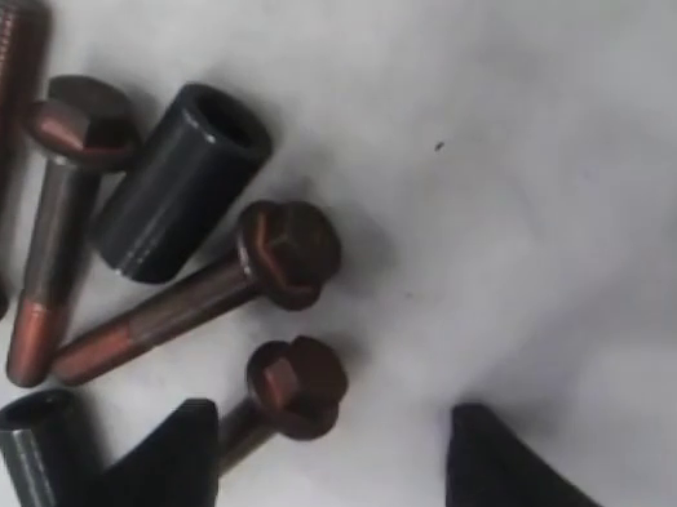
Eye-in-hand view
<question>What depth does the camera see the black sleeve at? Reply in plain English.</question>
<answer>4 inches, roughly.</answer>
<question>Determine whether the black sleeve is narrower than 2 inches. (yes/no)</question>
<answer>Yes.</answer>
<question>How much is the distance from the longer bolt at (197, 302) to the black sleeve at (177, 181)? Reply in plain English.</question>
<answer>Close to 1 inch.</answer>
